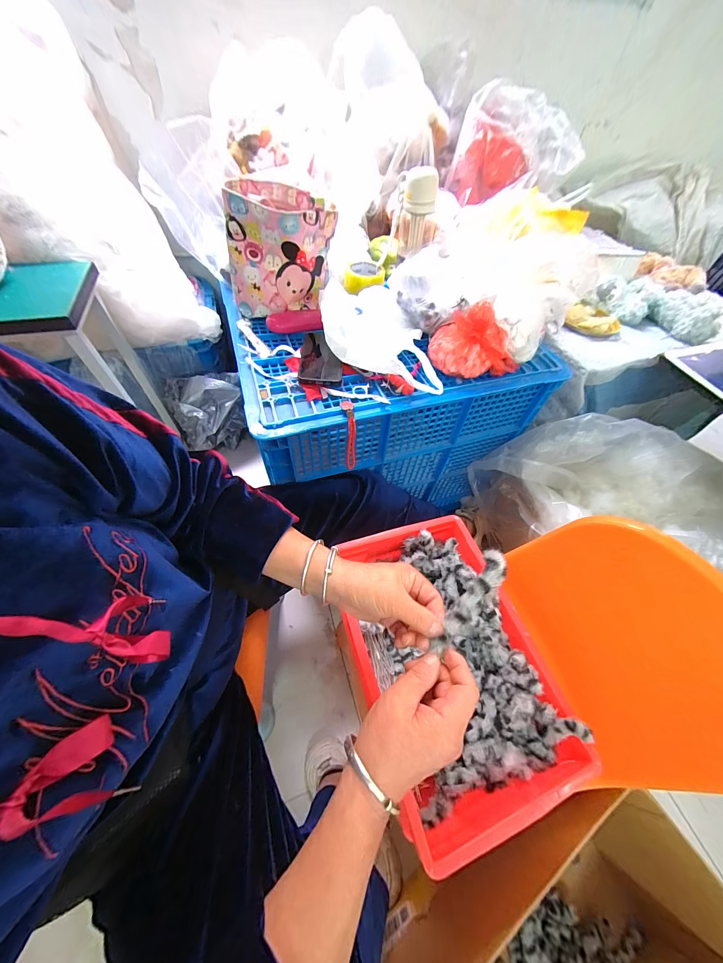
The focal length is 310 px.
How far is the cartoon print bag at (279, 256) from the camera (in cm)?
64.5
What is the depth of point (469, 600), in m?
0.298
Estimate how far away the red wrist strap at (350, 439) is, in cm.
56.1
